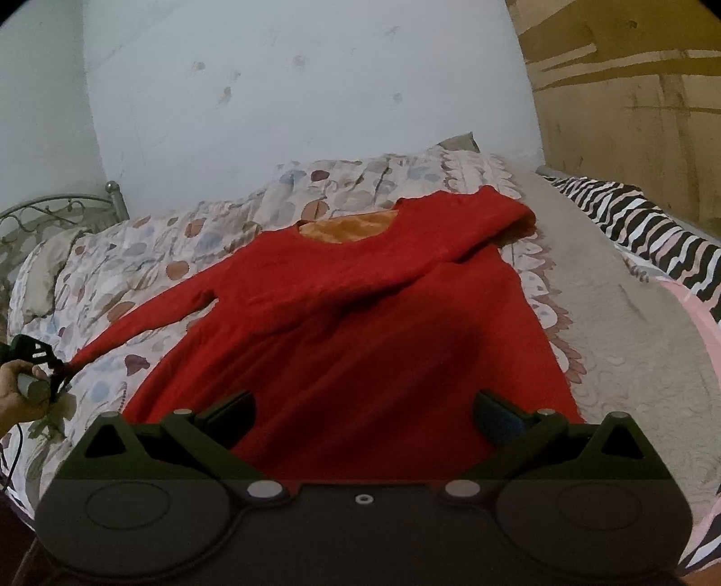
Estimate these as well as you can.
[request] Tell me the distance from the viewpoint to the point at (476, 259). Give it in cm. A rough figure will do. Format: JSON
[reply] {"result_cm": 30}
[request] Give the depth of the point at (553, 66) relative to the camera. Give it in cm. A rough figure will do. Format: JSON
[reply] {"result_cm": 82}
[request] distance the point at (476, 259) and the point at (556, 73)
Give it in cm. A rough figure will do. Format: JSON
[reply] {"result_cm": 111}
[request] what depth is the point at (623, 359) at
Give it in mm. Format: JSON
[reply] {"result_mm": 155}
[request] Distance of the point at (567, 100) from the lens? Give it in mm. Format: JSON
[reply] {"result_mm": 841}
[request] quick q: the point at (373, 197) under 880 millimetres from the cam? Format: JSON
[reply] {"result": true}
